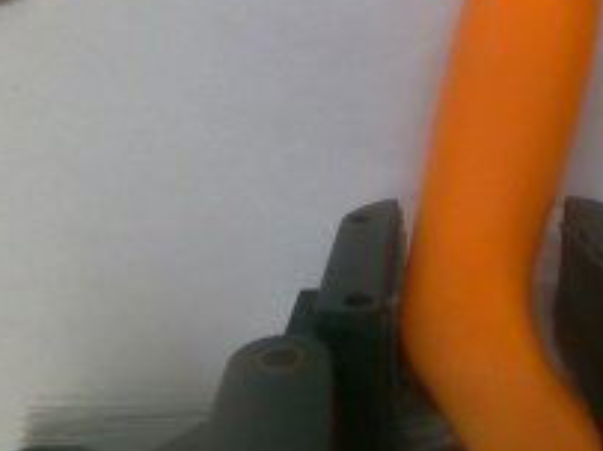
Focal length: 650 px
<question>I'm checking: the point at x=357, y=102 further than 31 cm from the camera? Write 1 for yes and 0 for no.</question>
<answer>0</answer>
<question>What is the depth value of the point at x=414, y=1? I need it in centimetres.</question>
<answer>13.3</answer>
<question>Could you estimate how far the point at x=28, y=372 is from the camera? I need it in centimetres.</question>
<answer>11.7</answer>
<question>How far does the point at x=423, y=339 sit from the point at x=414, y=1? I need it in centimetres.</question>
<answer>8.0</answer>
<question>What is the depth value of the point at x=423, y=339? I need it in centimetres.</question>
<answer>8.4</answer>
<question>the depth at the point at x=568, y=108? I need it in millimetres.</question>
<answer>90</answer>
